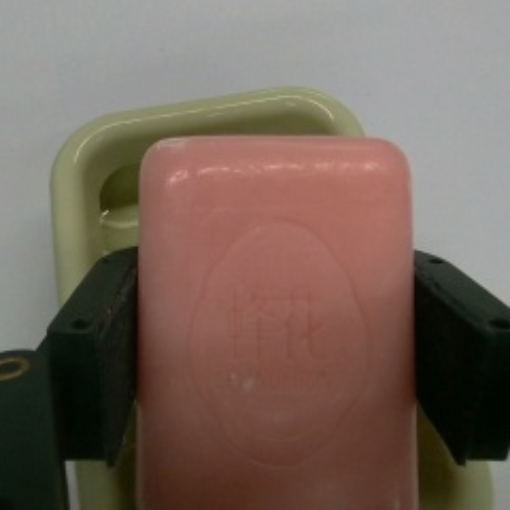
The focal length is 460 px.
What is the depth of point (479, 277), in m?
0.145
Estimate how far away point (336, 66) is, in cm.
17.3
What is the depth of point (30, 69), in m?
0.170
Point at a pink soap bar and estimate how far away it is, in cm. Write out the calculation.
Pixel: (277, 398)
Opposite edges: (141, 322), (411, 322)
Size in the image = 411 − 141 = 270 px
True size ≈ 4.5 cm
Depth = focal length × true size / size in the image = 460 × 4.5 / 270 = 7.7 cm
